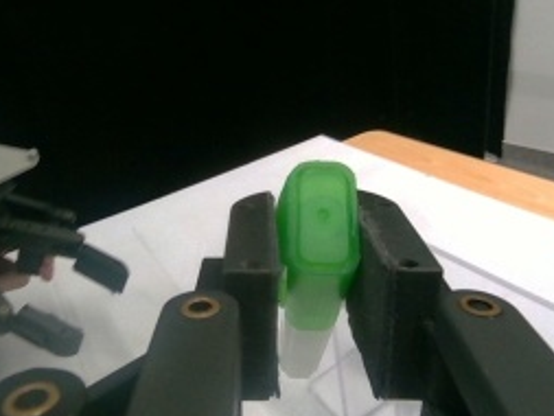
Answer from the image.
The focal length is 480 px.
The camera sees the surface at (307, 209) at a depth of 9.4cm.
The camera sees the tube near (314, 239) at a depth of 9.1cm.
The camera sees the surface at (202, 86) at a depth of 109.0cm.
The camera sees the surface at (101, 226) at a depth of 53.8cm.
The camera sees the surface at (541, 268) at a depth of 36.5cm.
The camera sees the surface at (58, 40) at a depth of 91.3cm.
